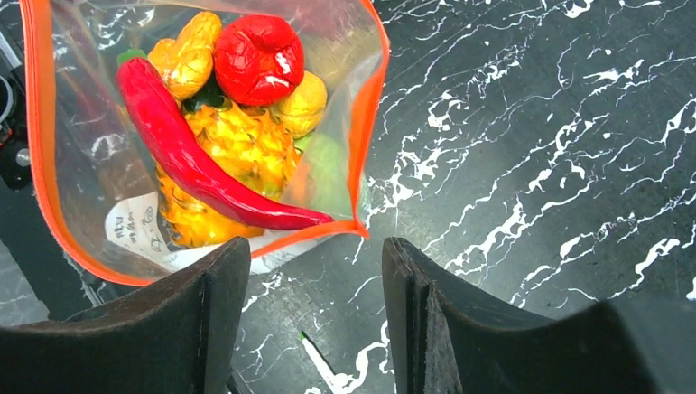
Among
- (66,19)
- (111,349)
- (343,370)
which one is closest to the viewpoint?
(111,349)

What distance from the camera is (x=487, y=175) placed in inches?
15.87

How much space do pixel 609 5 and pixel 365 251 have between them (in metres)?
0.370

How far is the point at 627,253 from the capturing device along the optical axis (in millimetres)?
390

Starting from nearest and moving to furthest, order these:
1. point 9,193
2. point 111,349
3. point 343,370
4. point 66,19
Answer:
point 111,349, point 66,19, point 343,370, point 9,193

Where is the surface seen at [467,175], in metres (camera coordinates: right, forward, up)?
(0.121, 0.404, 0.022)

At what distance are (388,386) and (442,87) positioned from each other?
0.308 metres

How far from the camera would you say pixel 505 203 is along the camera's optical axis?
15.71 inches

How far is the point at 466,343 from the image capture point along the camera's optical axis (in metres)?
0.062

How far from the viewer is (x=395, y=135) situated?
1.346 ft

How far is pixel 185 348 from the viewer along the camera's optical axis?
0.261 ft

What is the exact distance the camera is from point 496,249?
1.292 feet

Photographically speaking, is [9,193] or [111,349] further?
[9,193]

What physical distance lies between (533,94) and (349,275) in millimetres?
267

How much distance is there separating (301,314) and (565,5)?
0.428 m

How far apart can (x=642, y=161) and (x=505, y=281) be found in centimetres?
18.7

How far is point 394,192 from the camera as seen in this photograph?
40.3cm

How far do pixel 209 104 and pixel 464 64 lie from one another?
28.8 centimetres

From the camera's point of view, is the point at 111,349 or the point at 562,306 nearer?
the point at 111,349

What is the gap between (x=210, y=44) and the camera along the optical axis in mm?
230

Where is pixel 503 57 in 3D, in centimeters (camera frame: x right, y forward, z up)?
(16.4, 41.8, 14.8)

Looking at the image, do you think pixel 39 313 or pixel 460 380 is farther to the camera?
pixel 39 313

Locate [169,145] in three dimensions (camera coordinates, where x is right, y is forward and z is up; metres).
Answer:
(-0.087, 0.187, 0.025)
